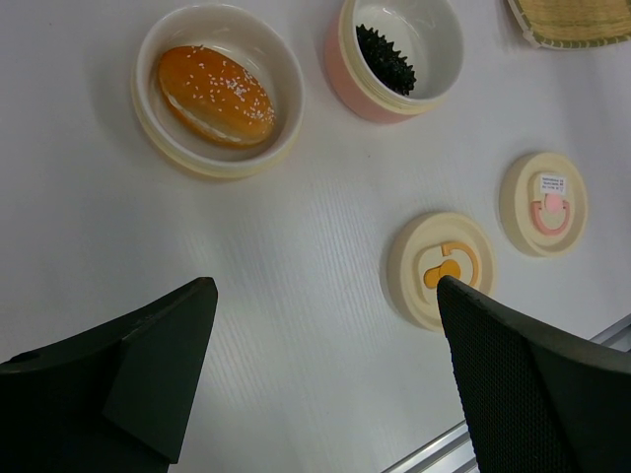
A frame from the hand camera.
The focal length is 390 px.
<question>What is the maximum extent of the sesame bun (cm)? Round it. Say it as you would aloud.</question>
<answer>eight centimetres</answer>
<question>teleop here, will the sesame bun fit between the pads at 3 centimetres open? (yes/no)</question>
<answer>no</answer>
